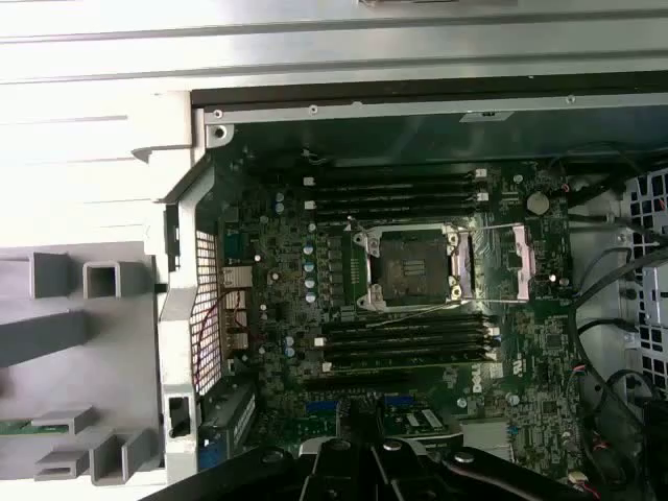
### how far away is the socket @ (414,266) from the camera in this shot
0.363 meters

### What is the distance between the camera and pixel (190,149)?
0.215 meters

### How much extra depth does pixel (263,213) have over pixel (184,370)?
0.155 meters

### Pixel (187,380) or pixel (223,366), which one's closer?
Pixel (187,380)

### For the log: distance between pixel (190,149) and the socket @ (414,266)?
0.217 meters

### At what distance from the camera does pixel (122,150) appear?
0.381 meters

